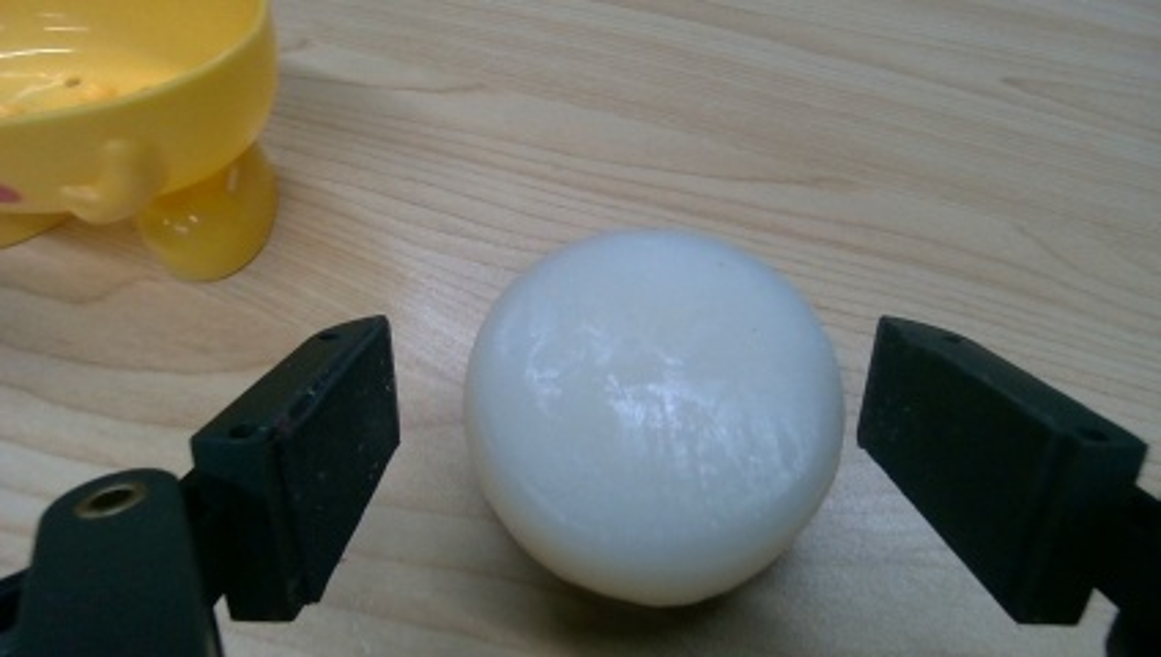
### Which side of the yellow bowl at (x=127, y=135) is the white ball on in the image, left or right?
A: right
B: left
A

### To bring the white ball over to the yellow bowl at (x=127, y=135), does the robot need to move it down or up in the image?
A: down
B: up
B

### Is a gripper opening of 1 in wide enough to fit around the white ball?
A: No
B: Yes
A

